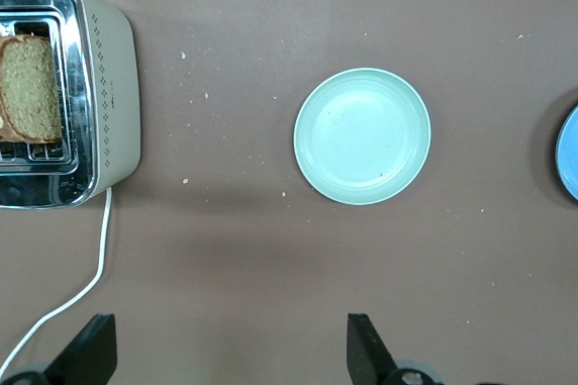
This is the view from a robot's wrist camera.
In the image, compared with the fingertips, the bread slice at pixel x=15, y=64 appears higher.
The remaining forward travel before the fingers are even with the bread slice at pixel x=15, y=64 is 215 mm.
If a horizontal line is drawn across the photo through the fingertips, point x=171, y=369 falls below it.
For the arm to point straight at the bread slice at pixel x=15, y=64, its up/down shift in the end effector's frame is 148 mm up.
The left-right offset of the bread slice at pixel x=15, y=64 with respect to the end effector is 218 mm left.
